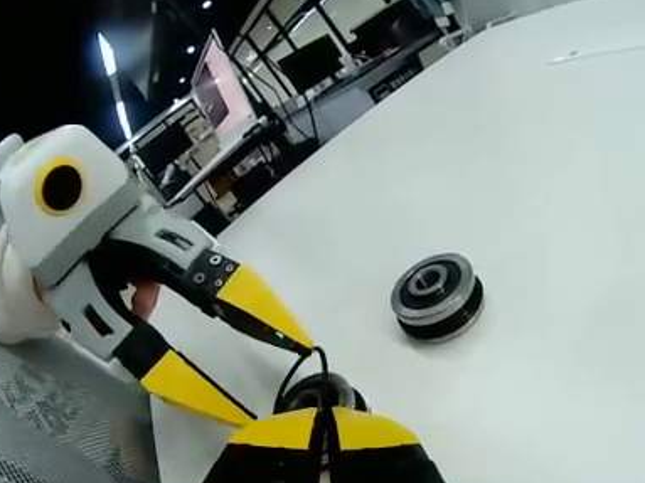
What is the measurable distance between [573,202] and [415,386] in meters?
0.13

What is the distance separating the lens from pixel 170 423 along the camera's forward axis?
22.0 cm

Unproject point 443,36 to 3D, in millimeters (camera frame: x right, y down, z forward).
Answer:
(863, -1449, 2114)

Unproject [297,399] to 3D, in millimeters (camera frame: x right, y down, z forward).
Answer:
(-11, 69, 144)

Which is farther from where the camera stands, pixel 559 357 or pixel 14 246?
pixel 14 246

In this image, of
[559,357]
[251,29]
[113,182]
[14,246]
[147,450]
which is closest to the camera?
[559,357]

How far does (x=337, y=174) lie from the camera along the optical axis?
475 mm

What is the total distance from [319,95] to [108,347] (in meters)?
2.55

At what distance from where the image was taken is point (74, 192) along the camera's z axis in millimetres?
142

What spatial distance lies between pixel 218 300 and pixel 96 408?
200mm

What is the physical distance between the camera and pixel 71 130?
13.6cm

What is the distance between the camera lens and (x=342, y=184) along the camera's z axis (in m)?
0.42

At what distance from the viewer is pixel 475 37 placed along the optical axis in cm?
84.2

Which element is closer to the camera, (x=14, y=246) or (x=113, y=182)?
(x=14, y=246)

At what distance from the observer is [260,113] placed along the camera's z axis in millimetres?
745

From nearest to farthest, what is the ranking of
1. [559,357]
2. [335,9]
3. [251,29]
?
[559,357], [335,9], [251,29]

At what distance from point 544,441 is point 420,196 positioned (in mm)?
218

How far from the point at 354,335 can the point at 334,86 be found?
96.59 inches

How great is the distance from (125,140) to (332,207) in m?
6.38

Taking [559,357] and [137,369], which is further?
[137,369]

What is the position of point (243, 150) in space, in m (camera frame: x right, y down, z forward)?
(-0.177, -0.205, 0.770)

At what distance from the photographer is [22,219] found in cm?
12.3

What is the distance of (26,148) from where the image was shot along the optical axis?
0.431 feet
